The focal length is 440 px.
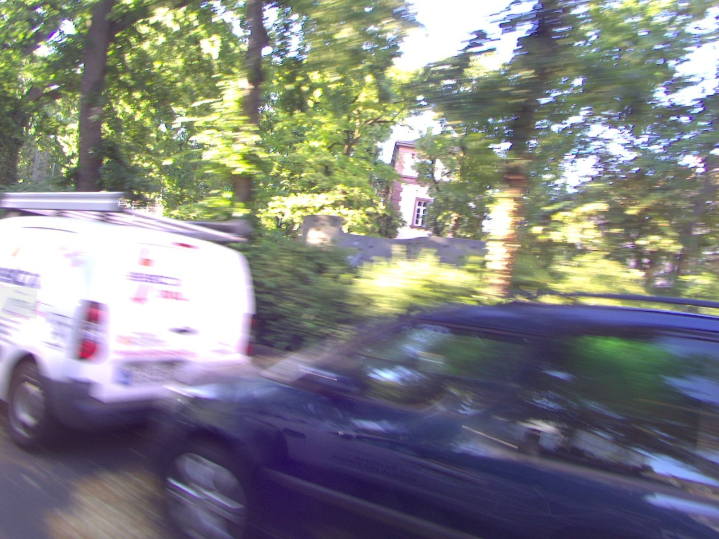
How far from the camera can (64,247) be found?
3518 mm

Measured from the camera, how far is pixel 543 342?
182 centimetres

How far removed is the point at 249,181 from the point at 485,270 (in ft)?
14.9

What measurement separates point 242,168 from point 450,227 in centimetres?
1930

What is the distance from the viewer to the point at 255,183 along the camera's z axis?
329 inches

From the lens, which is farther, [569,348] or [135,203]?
[135,203]

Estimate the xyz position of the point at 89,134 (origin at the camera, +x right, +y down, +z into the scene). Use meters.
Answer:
(-6.81, -3.28, 11.21)

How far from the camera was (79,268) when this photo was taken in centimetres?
331

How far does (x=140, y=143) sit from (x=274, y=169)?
7.67 meters

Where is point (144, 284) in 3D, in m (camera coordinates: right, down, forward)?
(-1.68, 0.12, 3.47)

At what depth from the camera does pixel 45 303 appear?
336cm

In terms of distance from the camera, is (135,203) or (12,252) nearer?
(12,252)

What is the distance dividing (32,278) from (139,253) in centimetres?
90

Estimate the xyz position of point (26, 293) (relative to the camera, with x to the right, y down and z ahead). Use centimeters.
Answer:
(-267, 19, 354)

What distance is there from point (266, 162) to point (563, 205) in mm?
8253

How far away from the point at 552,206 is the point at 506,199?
650cm

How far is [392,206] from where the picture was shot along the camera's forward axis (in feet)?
111

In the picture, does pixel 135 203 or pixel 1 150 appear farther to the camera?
pixel 1 150

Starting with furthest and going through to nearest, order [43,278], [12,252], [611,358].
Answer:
[12,252]
[43,278]
[611,358]

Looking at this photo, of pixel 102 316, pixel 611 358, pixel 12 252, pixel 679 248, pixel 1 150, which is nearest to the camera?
pixel 611 358

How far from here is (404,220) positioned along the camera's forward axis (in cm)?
3925

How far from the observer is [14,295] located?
3604 mm

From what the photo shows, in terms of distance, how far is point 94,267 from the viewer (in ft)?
10.7
